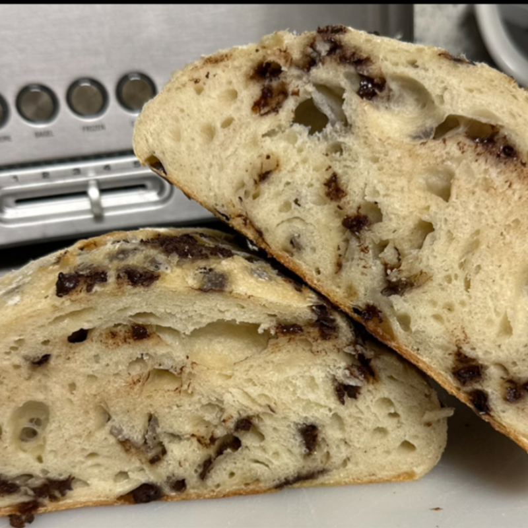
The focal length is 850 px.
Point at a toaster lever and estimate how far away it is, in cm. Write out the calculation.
Position in the image: (95, 199)
Edge pixels: (92, 179), (98, 219)
Size in the image = √((98 - 92)² + (219 - 179)²) = 40 px
True size ≈ 2.0 cm
Distance = focal length × true size / size in the image = 850 × 2.0 / 40 = 42.5 cm
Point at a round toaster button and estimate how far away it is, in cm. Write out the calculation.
Position in the image: (37, 103)
Edge pixels: (18, 94), (56, 113)
Size in the image = √((56 - 18)² + (113 - 94)²) = 42 px
True size ≈ 2.0 cm
Distance = focal length × true size / size in the image = 850 × 2.0 / 42 = 40.5 cm
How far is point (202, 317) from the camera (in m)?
0.30
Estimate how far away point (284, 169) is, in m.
0.30
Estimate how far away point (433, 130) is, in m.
0.29
